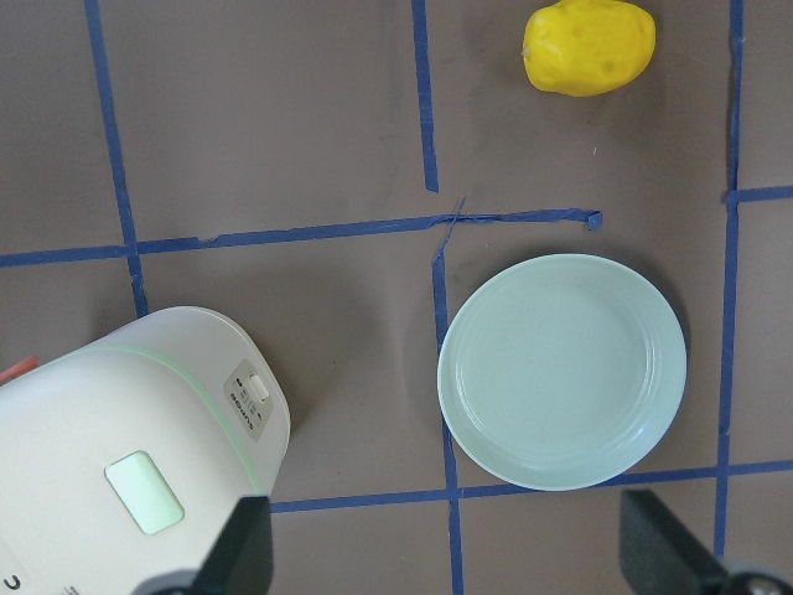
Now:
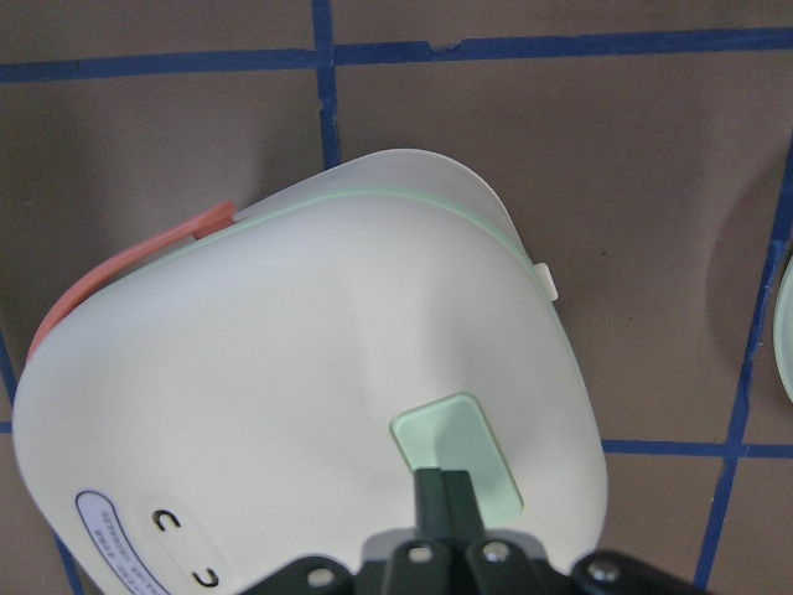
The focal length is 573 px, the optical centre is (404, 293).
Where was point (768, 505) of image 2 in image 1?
[489, 534]
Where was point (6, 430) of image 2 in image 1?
out of view
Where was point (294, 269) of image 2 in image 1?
[50, 393]
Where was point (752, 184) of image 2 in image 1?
[416, 310]
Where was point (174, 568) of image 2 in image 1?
out of view
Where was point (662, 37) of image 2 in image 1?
[340, 227]
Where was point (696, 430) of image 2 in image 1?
[424, 481]
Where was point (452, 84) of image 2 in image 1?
[216, 261]
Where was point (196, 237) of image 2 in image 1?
[12, 377]
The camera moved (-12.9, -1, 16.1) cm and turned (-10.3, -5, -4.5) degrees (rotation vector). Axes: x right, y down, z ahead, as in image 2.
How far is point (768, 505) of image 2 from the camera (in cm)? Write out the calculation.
Same point in image 1: (489, 534)
Lens distortion: small
With the camera's turn undone = (489, 534) rotated by (10.3, 5, 4.5) degrees = (520, 430)
Parallax in x = 520 - 768 = -248 px
Pixels from centre = 520 - 404 = 116 px
Depth = (focal length × move right - pixels from centre × move ahead) / parallax = (573 × (-12.9) - 116 × 16.1) / (-248) = (-7391.7 - 1867.6) / (-248) = -9259.3 / (-248) = 37.3 cm
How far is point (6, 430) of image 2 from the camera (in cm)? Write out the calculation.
Same point in image 1: out of view, so can't triangulate
Estimated depth ≈ 41.6 cm
